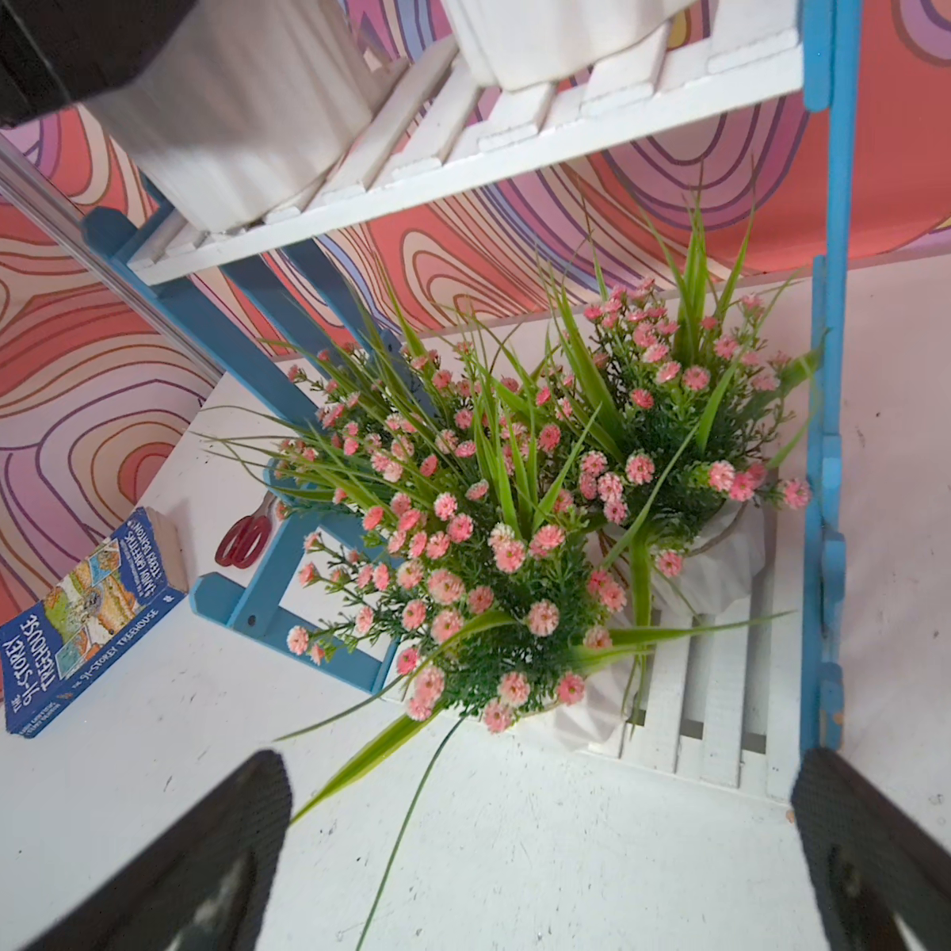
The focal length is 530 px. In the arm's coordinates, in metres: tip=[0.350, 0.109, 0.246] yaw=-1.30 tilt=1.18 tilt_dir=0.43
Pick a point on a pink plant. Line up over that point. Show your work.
Pink plant: pixel (543, 619)
Going straight down, the gripper lands at: (717, 885)
Error right in the image ≈ -0.028 m
Error up in the image ≈ 0.063 m
Image right, in the arm's axes = (cos(yaw), sin(yaw)) = (cos(-1.30), sin(-1.30)) = (0.267, -0.964)
Image up, in the arm's axes = (-sin(yaw), cos(yaw)) = (0.964, 0.267)
Move = error right × image right + error up × image up = -0.028 × (0.267, -0.964) + 0.063 × (0.964, 0.267) = (0.053, 0.044) m
Goal = tip + move = (0.350, 0.109) + (0.053, 0.044) = (0.403, 0.153) m
Length of the move = √(0.053² + 0.044²) = 0.069 m
Lined up before the move (within 0.02 m)? 0.069 ≥ 0.02, so no
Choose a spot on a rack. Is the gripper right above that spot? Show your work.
Rack: pixel (781, 47)
Going straight down, the gripper lands at: (717, 885)
Error right in the image ≈ 0.073 m
Error up in the image ≈ 0.121 m
Image right, in the arm's axes = (cos(yaw), sin(yaw)) = (cos(-1.30), sin(-1.30)) = (0.267, -0.964)
Image up, in the arm's axes = (-sin(yaw), cos(yaw)) = (0.964, 0.267)
Move = error right × image right + error up × image up = 0.073 × (0.267, -0.964) + 0.121 × (0.964, 0.267) = (0.136, -0.038) m
Goal = tip + move = (0.350, 0.109) + (0.136, -0.038) = (0.486, 0.071) m
Length of the move = √(0.136² + (-0.038)²) = 0.141 m
Lined up (within 0.02 m)? 0.141 ≥ 0.02, so no
